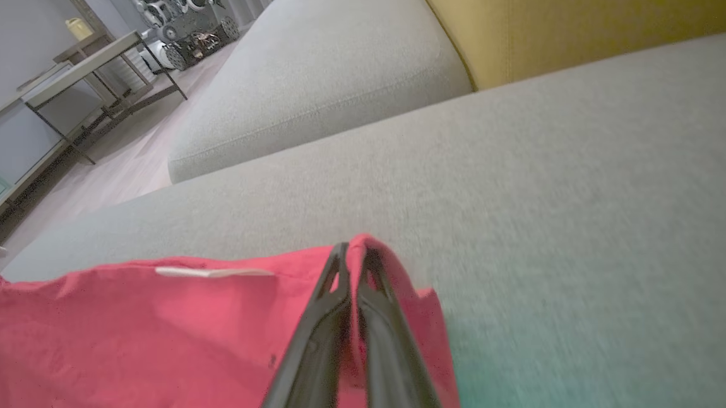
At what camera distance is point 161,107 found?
2191 mm

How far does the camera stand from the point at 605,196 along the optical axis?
0.565ft

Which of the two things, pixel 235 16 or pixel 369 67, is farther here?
pixel 235 16

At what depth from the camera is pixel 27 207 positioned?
1.802m

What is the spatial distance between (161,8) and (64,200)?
2220 mm

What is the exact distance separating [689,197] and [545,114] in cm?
10.9

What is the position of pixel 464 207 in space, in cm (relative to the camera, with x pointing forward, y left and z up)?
(19.6, -6.3, -0.2)

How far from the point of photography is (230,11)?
10.108 feet

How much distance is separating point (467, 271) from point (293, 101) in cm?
43.0

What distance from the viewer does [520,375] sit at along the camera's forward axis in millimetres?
126

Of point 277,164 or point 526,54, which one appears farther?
point 526,54

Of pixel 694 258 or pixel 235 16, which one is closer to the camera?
pixel 694 258

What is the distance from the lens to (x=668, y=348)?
0.384ft

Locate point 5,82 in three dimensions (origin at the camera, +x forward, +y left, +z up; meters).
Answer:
(1.995, 2.487, 0.861)

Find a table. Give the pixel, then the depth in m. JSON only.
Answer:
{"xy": [89, 62], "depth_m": 1.671}

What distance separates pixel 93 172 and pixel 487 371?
232.7cm

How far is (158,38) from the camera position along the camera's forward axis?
9.315 ft

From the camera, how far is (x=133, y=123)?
2.197m
